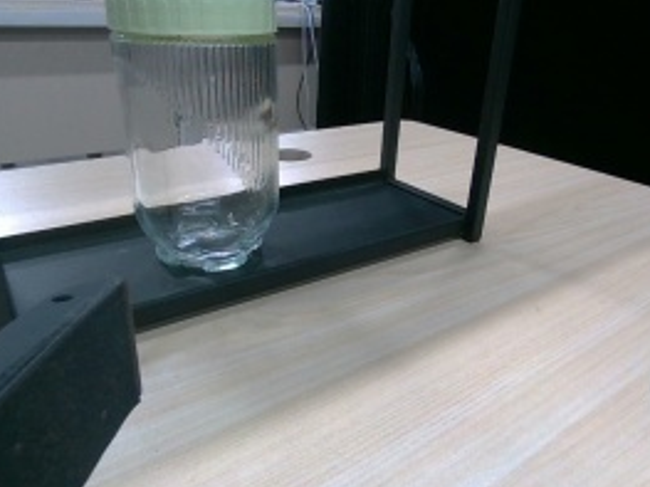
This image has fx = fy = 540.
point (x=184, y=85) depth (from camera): 0.244m
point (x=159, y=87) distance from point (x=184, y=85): 0.012m
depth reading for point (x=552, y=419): 0.219m
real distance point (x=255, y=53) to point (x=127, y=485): 0.188m
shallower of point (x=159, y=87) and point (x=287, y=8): point (x=159, y=87)
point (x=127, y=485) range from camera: 0.187m
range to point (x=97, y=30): 1.538m
